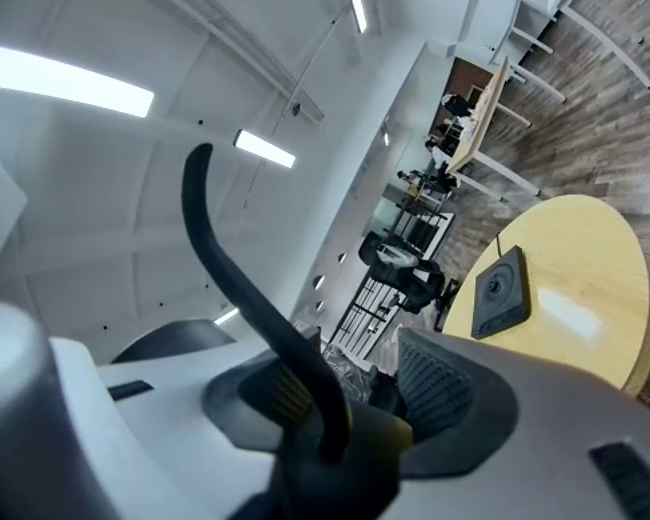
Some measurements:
What's the depth to the spot at pixel (476, 94)? [feet]

roughly 11.0 ft

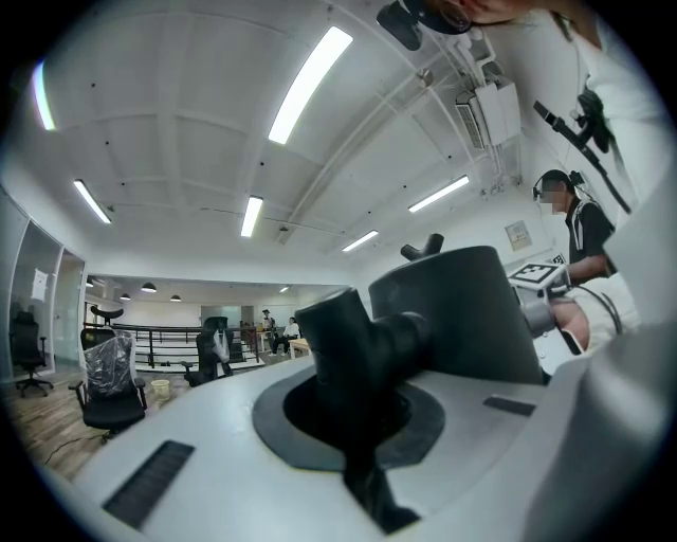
What's the depth to the spot at pixel (303, 289)? [feet]

roughly 21.4 ft

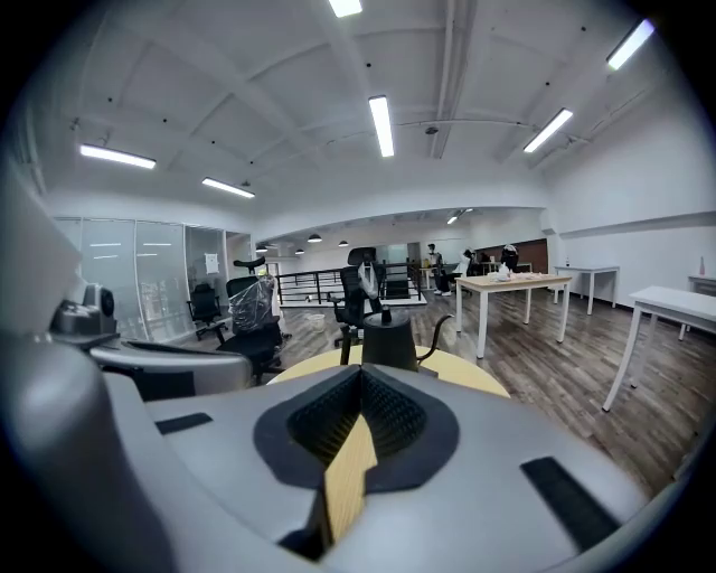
What's the depth to the spot at pixel (290, 354)? [feet]

roughly 6.5 ft

